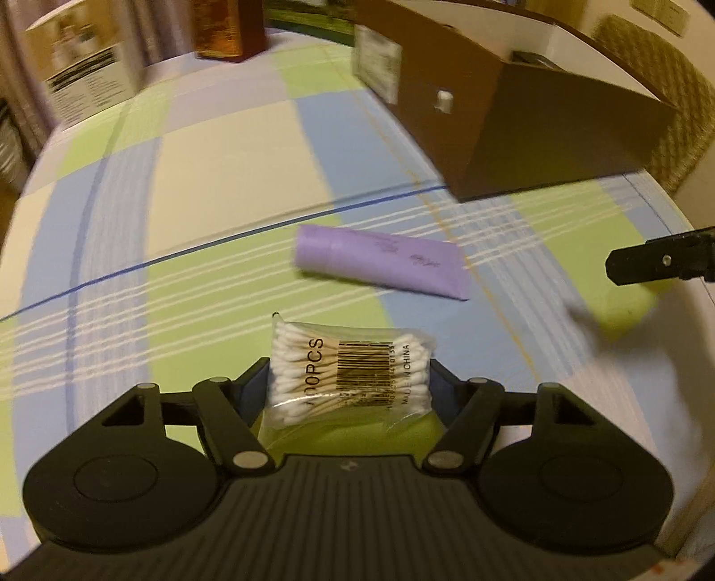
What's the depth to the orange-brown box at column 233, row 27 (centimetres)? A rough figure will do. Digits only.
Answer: 33
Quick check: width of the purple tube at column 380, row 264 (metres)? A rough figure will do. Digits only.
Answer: 0.03
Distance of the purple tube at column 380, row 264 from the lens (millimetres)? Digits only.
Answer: 193
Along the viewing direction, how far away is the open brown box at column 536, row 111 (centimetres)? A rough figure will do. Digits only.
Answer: 18
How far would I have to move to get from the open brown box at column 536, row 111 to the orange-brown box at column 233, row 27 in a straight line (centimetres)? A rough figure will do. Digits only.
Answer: 40
